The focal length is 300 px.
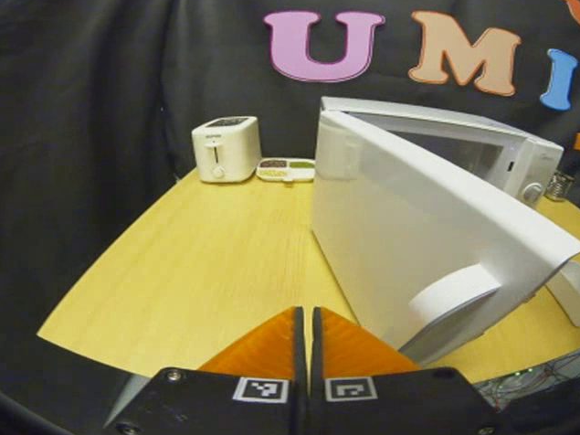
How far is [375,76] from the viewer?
641 millimetres

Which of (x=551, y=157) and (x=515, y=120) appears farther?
(x=515, y=120)

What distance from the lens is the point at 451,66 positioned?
0.584 m

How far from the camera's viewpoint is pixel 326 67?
0.649 metres

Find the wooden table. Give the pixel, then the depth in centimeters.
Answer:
(196, 265), 39.3 centimeters

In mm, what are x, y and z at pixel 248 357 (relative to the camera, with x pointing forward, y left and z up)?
(95, 16, -58)

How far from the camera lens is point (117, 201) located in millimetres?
692

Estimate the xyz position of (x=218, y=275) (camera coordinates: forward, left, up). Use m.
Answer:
(0.377, 0.096, -0.089)

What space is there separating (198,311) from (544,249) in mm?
333

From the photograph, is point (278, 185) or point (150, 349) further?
point (278, 185)

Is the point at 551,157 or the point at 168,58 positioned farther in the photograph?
the point at 168,58

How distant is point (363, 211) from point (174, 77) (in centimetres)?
71.4

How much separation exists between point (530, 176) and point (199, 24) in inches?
33.44

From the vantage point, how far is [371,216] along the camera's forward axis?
24.0 centimetres

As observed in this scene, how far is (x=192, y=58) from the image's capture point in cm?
64.7

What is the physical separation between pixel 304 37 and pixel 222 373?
2.549ft

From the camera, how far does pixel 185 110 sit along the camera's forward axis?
0.737 metres

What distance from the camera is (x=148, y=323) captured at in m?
0.289
